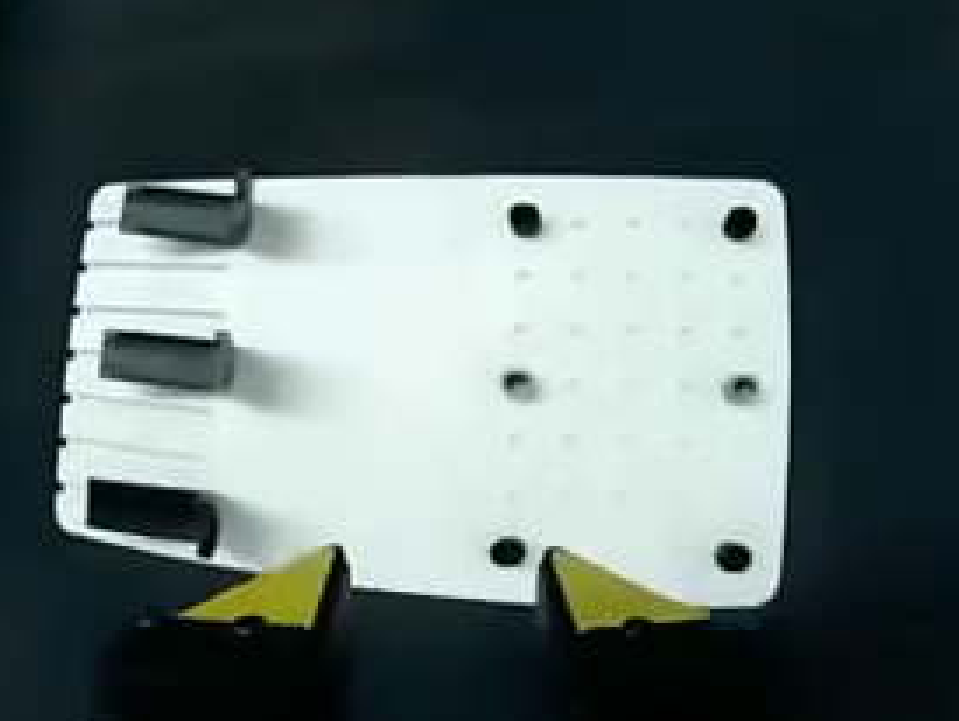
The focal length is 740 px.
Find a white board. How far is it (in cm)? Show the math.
Location: (386, 309)
Edges: (420, 592), (427, 179)
Size in the image = √((427 − 420)² + (592 − 179)²) = 413 px
Actual size ≈ 15.8 cm
Distance = focal length × actual size ÷ size in the image = 740 × 15.8 ÷ 413 = 28.3 cm
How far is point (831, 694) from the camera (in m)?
0.221
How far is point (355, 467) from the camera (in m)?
0.268
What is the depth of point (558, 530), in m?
0.250
